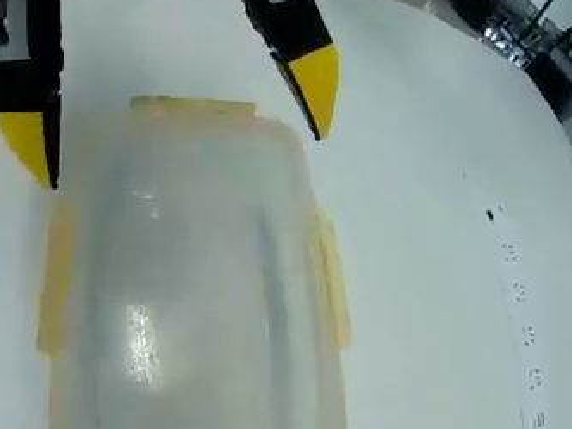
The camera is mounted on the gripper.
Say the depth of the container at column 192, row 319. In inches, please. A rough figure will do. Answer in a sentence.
Seen from the camera, the container at column 192, row 319 lies at a depth of 7 in.

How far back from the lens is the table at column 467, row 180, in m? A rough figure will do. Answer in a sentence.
Looking through the camera, the table at column 467, row 180 is about 0.36 m away.

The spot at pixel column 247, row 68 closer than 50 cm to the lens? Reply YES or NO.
YES.

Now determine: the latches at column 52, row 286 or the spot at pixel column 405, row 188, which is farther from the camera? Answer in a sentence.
Out of the latches at column 52, row 286 and the spot at pixel column 405, row 188, the one further from the camera is the spot at pixel column 405, row 188.

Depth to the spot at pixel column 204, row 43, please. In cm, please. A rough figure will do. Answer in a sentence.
The spot at pixel column 204, row 43 is at a depth of 32 cm.

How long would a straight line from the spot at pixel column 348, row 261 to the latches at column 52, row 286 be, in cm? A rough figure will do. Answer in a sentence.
The real-world distance between the spot at pixel column 348, row 261 and the latches at column 52, row 286 is approximately 19 cm.

